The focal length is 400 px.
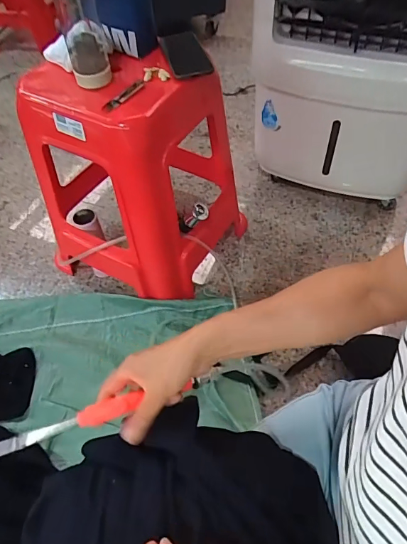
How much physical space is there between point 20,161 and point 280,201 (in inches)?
34.13

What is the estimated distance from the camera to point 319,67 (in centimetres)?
85.8

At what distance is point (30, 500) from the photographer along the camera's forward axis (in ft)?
2.378

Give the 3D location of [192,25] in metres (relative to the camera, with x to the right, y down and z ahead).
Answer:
(-0.045, -1.049, 1.728)

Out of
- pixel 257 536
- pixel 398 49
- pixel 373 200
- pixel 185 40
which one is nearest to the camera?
pixel 257 536

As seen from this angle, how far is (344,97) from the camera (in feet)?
2.863

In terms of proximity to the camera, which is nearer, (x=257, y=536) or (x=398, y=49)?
(x=257, y=536)

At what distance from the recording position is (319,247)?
3.652 feet

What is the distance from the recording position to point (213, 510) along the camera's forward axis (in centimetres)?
37.0

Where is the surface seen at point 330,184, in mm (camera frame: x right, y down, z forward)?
(363, -249, 1146)

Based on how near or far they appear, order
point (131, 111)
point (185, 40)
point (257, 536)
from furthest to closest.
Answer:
1. point (185, 40)
2. point (131, 111)
3. point (257, 536)

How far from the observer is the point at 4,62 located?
1.708m

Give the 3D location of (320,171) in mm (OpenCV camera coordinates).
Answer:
(323, -275, 1104)

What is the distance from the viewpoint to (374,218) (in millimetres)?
1168

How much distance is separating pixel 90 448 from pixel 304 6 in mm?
884

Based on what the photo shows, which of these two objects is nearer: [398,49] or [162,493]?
[162,493]

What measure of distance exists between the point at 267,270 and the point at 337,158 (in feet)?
1.138

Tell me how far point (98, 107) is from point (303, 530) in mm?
716

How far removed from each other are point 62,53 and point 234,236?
62.5 cm

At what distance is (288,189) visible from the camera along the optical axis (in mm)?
1236

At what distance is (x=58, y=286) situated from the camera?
1.072 m

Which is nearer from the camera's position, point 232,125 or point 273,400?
point 273,400

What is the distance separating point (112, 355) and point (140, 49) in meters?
0.649
